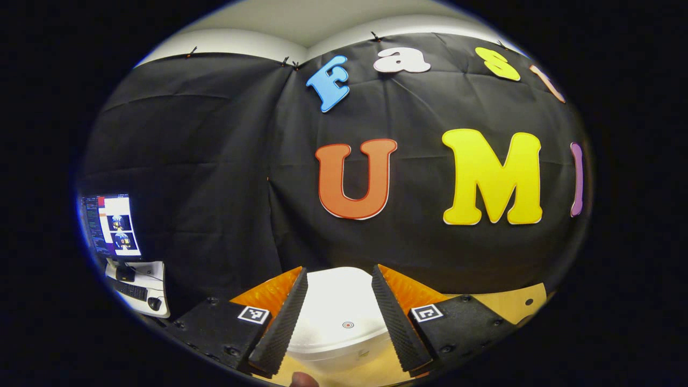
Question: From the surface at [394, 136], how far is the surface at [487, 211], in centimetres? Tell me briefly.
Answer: Going straight from the surface at [394, 136] to the surface at [487, 211] covers 37.7 cm.

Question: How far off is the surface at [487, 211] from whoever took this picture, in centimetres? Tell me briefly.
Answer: From the viewpoint of this photo, the surface at [487, 211] is 34.3 cm away.

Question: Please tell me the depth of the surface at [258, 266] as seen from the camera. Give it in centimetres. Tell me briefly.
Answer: Along the camera's viewing axis, the surface at [258, 266] is 70.9 cm out.

